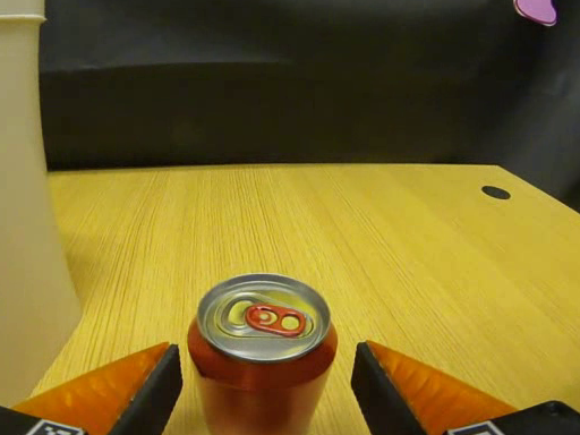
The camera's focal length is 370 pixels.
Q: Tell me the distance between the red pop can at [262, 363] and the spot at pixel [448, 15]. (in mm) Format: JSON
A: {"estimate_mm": 569}
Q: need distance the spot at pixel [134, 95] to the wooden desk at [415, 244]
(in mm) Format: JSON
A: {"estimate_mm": 407}
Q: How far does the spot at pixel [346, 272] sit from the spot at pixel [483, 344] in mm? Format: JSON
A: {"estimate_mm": 144}
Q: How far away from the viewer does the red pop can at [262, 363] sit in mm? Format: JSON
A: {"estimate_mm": 117}
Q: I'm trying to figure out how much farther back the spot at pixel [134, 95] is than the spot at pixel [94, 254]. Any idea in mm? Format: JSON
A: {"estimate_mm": 101}
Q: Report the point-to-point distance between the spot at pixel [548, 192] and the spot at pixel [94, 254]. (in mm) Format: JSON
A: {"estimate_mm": 862}
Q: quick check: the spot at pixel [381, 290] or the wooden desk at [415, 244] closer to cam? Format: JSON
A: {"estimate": "spot at pixel [381, 290]"}
